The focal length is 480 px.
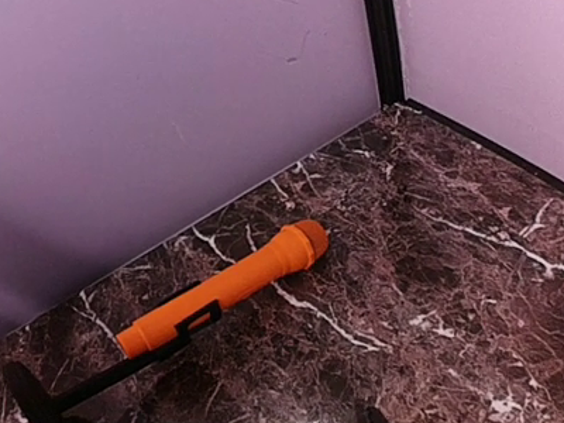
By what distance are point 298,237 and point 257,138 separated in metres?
0.22

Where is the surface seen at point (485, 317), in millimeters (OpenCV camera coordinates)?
(189, 100, 416)

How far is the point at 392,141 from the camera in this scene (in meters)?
0.62

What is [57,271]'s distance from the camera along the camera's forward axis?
582 mm

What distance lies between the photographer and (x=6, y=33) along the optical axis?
407mm

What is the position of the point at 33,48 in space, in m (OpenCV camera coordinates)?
(-0.255, -0.167, 0.432)

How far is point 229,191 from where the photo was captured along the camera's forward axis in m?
0.67

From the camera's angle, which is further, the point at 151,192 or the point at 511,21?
the point at 151,192

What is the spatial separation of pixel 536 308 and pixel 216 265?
34.1 cm

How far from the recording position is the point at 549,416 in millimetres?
334

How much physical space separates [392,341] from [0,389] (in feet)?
1.41

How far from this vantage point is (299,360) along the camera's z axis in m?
0.43

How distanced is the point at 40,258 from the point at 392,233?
42.9 cm

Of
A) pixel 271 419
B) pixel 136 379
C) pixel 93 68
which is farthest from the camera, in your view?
pixel 93 68

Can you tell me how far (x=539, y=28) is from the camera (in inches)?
17.41

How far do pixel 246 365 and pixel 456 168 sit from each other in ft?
1.11

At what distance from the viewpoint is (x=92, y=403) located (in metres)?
0.43

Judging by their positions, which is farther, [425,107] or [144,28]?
[425,107]

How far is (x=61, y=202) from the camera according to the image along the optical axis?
0.54 meters

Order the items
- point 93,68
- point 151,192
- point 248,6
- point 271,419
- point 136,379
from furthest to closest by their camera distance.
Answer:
point 151,192 > point 248,6 > point 93,68 > point 136,379 > point 271,419

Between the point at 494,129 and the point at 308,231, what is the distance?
30.2 cm

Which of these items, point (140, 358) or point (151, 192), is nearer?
point (140, 358)

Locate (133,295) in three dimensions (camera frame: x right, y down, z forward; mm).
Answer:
(-169, 97, 531)
